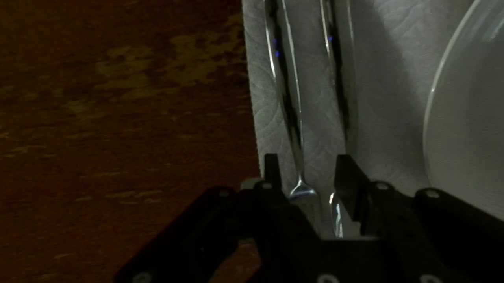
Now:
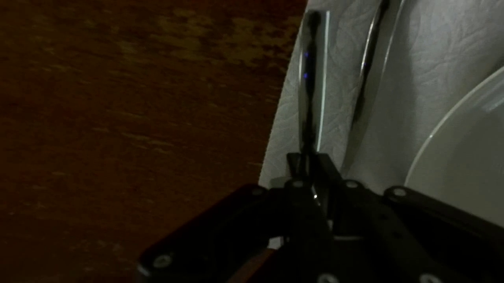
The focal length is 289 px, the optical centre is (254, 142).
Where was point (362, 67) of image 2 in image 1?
[327, 43]
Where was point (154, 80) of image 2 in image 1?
[116, 131]
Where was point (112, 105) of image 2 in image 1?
[85, 171]
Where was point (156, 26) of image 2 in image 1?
[96, 75]
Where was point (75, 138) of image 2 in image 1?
[62, 215]
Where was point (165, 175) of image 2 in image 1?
[166, 224]
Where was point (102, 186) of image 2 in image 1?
[108, 255]
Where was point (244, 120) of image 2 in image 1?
[223, 141]
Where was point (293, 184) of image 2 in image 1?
on the gripper
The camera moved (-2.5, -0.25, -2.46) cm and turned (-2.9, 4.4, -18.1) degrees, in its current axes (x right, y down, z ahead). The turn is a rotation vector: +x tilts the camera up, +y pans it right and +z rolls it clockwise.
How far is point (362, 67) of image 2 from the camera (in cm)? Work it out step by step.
Same point in image 1: (327, 43)
Lens distortion: small
Without the rotation = (327, 43) rotated by (2.9, -4.4, 18.1) degrees = (334, 53)
Shift in x = 334 - 362 = -28 px
Pixels from centre = 334 - 254 = 80 px
Depth = (focal length · move right - pixels from centre · move ahead) / shift = (289 · (-2.5) - 80 · (-2.46)) / (-28) = (-722.5 - (-196.8)) / (-28) = -525.7 / (-28) = 18.8 cm
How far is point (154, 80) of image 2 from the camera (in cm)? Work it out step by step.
Same point in image 1: (116, 131)
Lens distortion: small
Without the rotation = (116, 131) rotated by (2.9, -4.4, 18.1) degrees = (100, 68)
Shift in x = 100 - 154 = -54 px
Pixels from centre = 100 - 254 = -154 px
Depth = (focal length · move right - pixels from centre · move ahead) / shift = (289 · (-2.5) - (-154) · (-2.46)) / (-54) = (-722.5 - 378.84) / (-54) = -1101.34 / (-54) = 20.4 cm
